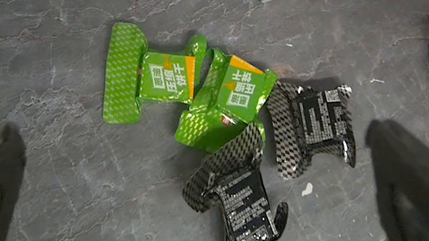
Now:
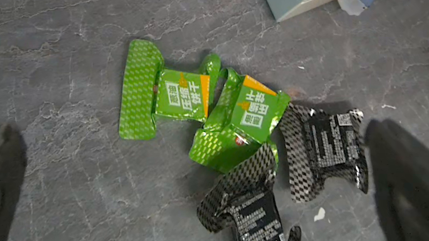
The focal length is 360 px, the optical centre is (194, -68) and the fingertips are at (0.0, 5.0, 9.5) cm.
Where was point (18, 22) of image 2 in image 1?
out of view
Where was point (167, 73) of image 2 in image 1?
[151, 56]
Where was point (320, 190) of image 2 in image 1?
[308, 166]
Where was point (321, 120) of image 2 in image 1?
[309, 97]
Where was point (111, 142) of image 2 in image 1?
[95, 127]
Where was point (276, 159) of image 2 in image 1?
[263, 137]
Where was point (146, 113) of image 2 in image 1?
[130, 96]
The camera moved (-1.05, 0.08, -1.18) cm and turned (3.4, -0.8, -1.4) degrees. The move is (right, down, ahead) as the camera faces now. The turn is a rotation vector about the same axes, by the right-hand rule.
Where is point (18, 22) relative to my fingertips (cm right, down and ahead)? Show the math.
Same point in image 1: out of view, so can't triangulate
Depth by eye ≈ 29.2 cm
Right of the camera ≈ -14.3 cm
Down from the camera ≈ 6.8 cm
Offset = (right, down, depth) - fingertips = (-14.3, 6.8, 29.2) - (0.0, 5.0, 9.5) = (-14.3, 1.8, 19.7) cm
Between the fingers? no
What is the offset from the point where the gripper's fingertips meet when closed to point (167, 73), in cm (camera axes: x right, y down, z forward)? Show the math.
Same point in image 1: (151, 56)
Lens distortion: small
Corrected for the turn = (151, 56) rotated by (-3.4, 0.8, 1.4) degrees = (152, 79)
Shift in x = 152 - 167 = -15 px
Pixels from centre = 152 - 194 = -42 px
Depth = (focal length × move right - pixels from centre × move ahead) / shift = (360 × (-1.05) - (-42) × (-1.18)) / (-15) = (-378 - 49.56) / (-15) = -427.56 / (-15) = 28.5 cm
Right of the camera ≈ -2.2 cm
Down from the camera ≈ 10.5 cm
Offset = (right, down, depth) - fingertips = (-2.2, 10.5, 28.5) - (0.0, 5.0, 9.5) = (-2.2, 5.5, 19.0) cm
Between the fingers? no
